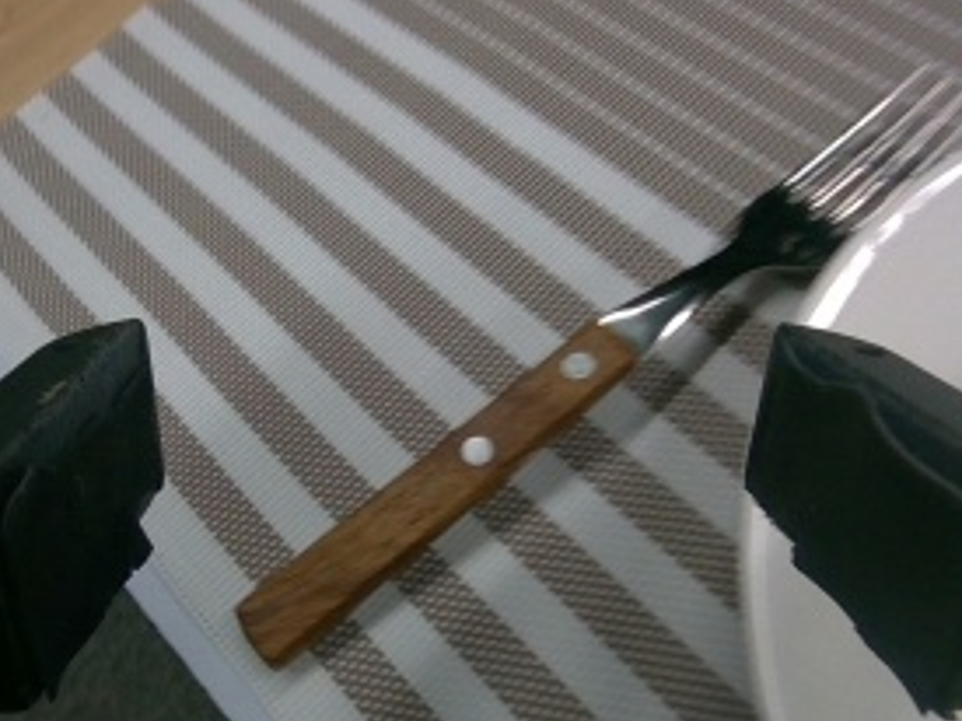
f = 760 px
> If the left and right halves of the photo were swapped, would the wooden handle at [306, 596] end up in the left half?
A) yes
B) no
B
> If this photo were mirrored left to right, would the wooden handle end up on the right half?
A) no
B) yes
B
